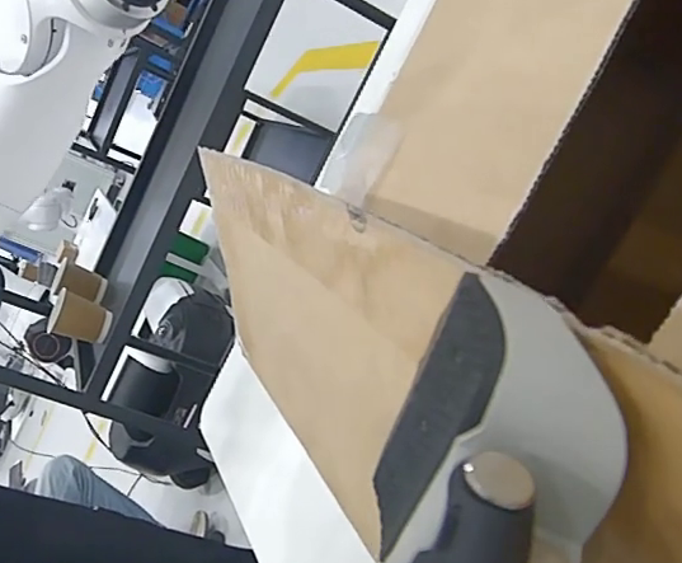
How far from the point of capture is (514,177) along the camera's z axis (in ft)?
0.751

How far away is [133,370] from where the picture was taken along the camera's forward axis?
154.8 centimetres

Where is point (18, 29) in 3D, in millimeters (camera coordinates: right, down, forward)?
(-217, -169, 378)

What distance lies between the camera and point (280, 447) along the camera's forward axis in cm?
60.0

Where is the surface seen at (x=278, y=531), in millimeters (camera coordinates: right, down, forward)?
(-56, 227, 553)

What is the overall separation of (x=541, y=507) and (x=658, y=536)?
0.024 metres

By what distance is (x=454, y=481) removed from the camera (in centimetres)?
8.2

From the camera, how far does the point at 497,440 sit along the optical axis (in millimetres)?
89

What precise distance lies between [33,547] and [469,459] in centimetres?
108.3

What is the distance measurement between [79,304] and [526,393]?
86.9cm

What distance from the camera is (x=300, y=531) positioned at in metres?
0.534

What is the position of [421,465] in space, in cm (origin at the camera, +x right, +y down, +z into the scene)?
(1.0, 2.6, 9.1)

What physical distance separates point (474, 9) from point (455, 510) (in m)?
0.247

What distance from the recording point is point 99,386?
2.699 feet

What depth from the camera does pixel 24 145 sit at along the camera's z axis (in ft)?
1.376

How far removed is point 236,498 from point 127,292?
0.336m

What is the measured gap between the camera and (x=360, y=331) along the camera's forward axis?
173mm

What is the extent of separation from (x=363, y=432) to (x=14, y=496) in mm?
1015
